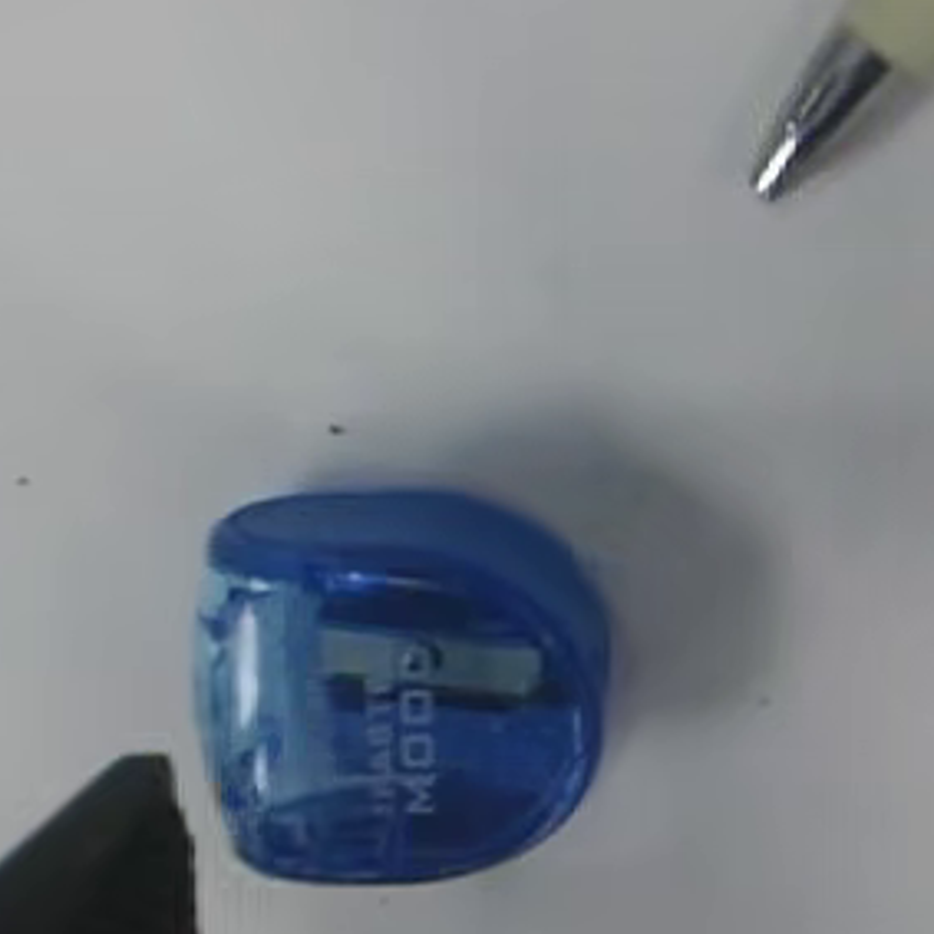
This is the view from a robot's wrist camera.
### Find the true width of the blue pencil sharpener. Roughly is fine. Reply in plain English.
The blue pencil sharpener has a width of 39 mm.

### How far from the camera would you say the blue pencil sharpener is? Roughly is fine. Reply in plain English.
The distance from the camera to the blue pencil sharpener is 151 mm.

